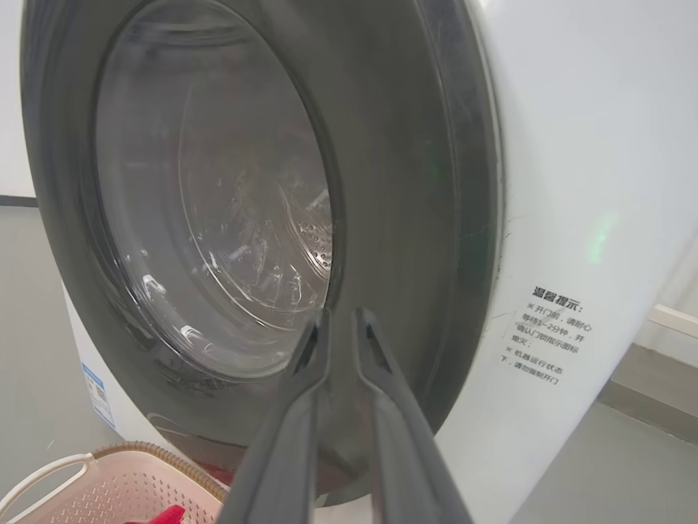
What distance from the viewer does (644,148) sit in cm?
14.5

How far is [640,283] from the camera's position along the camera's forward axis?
159 mm

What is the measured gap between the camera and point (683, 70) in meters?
0.133

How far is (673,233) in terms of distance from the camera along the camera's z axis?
0.146m

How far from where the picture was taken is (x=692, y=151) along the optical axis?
13.7 cm

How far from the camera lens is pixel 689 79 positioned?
0.435 ft

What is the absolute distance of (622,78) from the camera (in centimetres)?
14.3

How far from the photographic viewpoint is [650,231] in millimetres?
151
